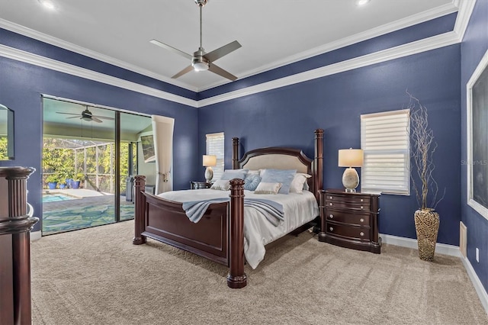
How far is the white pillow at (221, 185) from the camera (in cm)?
436.9
